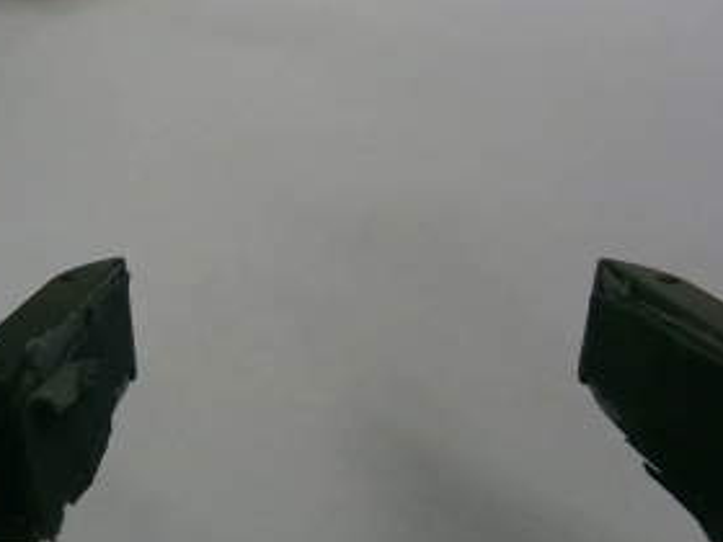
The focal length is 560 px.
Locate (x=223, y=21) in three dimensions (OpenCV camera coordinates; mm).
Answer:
(-67, -121, 265)

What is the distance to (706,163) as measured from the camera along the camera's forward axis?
20.4 cm

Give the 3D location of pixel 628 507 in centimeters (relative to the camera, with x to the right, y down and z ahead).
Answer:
(6.2, 5.5, 13.9)

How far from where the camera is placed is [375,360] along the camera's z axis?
16.0 cm

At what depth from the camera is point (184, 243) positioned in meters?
0.184

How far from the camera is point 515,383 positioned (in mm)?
157

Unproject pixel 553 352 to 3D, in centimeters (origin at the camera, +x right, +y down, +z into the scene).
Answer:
(5.3, 2.2, 16.2)

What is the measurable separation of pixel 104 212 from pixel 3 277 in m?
0.039

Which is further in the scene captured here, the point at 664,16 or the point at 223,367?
the point at 664,16

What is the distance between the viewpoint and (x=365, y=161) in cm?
20.7

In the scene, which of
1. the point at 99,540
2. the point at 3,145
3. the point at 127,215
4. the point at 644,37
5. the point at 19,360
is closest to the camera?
the point at 19,360

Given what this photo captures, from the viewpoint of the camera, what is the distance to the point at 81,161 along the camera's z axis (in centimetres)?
20.8

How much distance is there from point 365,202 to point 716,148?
125 mm

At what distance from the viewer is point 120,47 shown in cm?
25.4

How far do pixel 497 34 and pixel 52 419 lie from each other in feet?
0.802

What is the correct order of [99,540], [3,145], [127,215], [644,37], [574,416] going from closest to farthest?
[99,540] < [574,416] < [127,215] < [3,145] < [644,37]

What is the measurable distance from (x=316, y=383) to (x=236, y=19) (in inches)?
7.73

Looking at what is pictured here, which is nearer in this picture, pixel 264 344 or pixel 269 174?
pixel 264 344

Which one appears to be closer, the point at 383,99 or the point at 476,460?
the point at 476,460

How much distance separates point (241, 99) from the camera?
0.753 ft

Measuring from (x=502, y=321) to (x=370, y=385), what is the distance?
0.043m

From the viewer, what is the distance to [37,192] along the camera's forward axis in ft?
0.649
